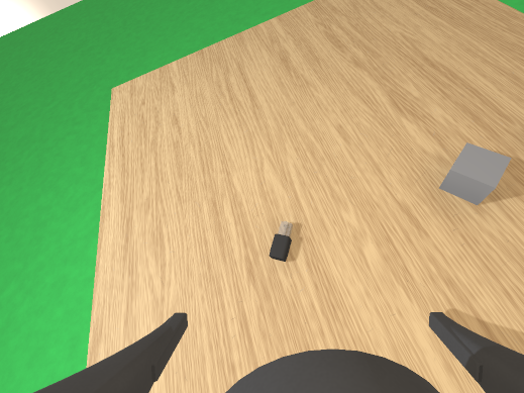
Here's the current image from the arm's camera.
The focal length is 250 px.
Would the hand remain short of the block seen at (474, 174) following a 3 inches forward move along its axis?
yes
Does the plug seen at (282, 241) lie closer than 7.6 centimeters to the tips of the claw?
no
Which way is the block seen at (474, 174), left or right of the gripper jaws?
Right for the block seen at (474, 174).
